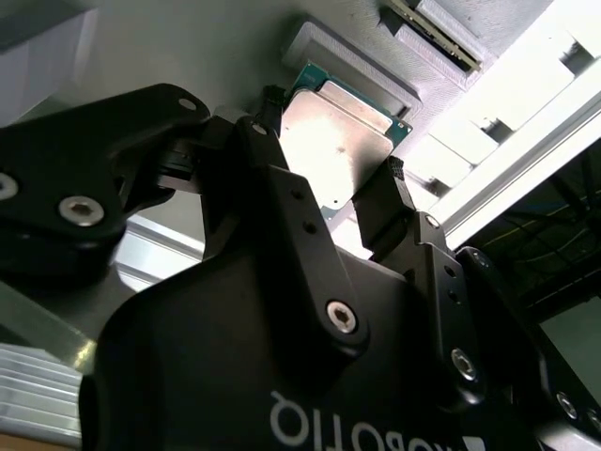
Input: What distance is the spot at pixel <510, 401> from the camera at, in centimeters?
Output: Roughly 8.8 centimeters
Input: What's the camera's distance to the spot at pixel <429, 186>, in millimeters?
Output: Roughly 204 millimeters
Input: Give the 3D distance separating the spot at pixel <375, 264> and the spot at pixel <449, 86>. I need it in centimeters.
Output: Roughly 10.3 centimeters
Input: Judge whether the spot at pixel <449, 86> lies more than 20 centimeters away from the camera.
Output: No
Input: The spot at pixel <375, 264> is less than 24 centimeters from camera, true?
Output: Yes
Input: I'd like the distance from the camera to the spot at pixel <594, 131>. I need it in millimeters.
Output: Roughly 177 millimeters
